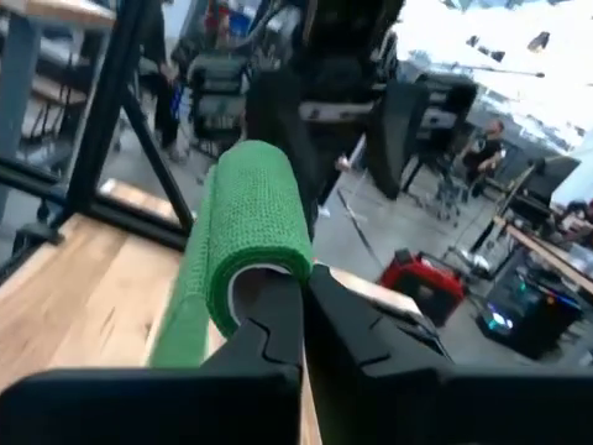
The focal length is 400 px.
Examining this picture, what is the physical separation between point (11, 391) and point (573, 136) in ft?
17.406

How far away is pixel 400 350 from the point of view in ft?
0.213

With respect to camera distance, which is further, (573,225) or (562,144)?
(562,144)

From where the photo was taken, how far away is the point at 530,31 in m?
4.913

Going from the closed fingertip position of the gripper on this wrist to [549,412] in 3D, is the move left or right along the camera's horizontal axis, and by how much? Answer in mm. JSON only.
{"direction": "right", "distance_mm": 23}

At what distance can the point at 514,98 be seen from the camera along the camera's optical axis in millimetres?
4963

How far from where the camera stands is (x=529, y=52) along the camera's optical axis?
16.156 feet

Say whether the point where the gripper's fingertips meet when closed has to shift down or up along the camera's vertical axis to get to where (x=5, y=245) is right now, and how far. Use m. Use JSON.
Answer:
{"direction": "down", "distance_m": 0.074}

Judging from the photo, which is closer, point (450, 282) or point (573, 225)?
point (450, 282)

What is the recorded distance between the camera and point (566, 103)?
4.637m

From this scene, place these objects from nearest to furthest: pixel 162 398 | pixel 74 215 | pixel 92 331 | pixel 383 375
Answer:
pixel 162 398 < pixel 383 375 < pixel 92 331 < pixel 74 215

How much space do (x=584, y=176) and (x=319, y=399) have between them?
4.914 metres

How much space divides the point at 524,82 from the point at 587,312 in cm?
286.3

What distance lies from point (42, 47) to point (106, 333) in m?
1.517

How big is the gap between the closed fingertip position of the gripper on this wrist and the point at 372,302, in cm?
78.6

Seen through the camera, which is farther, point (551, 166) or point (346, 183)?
point (346, 183)

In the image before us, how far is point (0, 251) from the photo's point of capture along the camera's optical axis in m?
1.451

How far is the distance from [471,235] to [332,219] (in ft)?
6.214

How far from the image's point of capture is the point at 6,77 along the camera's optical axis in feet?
3.673

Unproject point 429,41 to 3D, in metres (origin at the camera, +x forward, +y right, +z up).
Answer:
(5.297, 1.684, 2.318)

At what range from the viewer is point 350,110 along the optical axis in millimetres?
271

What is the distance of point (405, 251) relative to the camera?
298.0 cm

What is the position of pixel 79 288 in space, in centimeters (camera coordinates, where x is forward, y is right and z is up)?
(51.0, -29.0, -8.9)

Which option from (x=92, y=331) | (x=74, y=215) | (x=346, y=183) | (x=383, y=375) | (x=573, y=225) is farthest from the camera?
(x=346, y=183)

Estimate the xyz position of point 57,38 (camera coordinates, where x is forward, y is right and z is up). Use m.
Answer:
(1.521, -0.966, 0.743)

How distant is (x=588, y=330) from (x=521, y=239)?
2.661ft

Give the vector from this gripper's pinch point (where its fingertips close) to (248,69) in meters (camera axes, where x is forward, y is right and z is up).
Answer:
(0.141, -0.030, 0.114)
